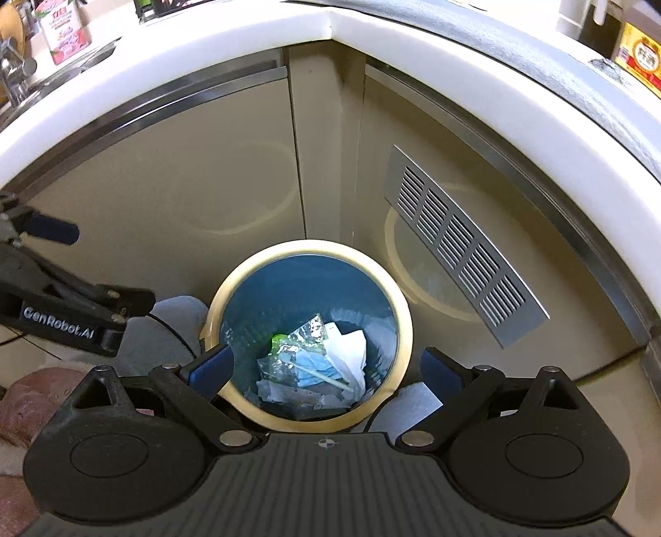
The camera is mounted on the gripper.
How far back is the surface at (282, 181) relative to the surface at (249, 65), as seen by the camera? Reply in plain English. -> From the viewpoint, the surface at (282, 181) is farther than the surface at (249, 65) by approximately 6.7 inches.
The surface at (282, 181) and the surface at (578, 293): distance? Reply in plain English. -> The estimated distance from the surface at (578, 293) to the surface at (282, 181) is 15.4 inches.
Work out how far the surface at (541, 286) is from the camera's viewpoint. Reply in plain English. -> The surface at (541, 286) has a depth from the camera of 8.6 inches.
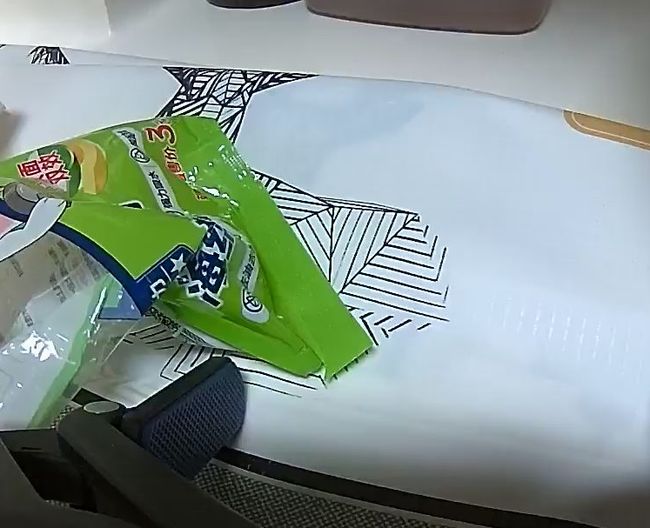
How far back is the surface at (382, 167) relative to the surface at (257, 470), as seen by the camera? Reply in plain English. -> From the viewpoint, the surface at (382, 167) is farther than the surface at (257, 470) by approximately 2.3 inches.
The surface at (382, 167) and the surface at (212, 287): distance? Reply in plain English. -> The estimated distance from the surface at (212, 287) to the surface at (382, 167) is 2.9 inches.
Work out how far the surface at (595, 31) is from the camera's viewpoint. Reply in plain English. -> The surface at (595, 31) has a depth from the camera of 12.3 inches.
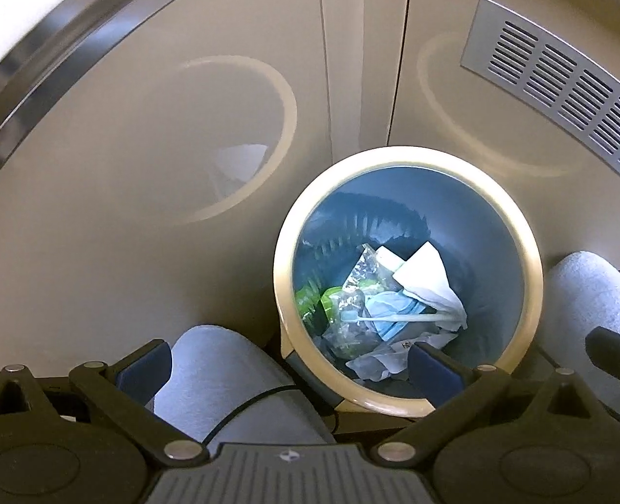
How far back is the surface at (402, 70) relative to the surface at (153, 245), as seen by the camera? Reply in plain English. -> From the viewpoint, the surface at (402, 70) is farther than the surface at (153, 245) by approximately 4.1 inches.
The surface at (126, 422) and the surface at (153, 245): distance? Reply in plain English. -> The estimated distance from the surface at (153, 245) to the surface at (126, 422) is 8.3 inches.
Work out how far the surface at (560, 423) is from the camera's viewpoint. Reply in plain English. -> The surface at (560, 423) has a depth from the camera of 2.3 inches.
